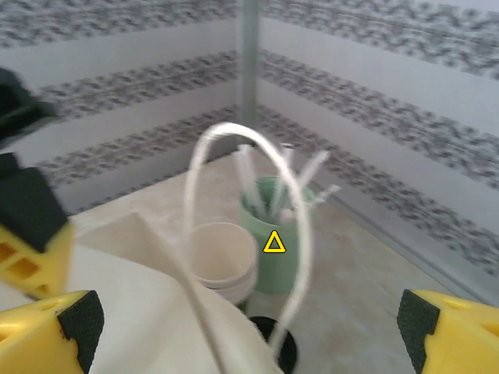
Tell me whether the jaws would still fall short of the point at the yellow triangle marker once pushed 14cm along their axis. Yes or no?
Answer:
yes
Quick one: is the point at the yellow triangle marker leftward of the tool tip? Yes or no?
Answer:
no
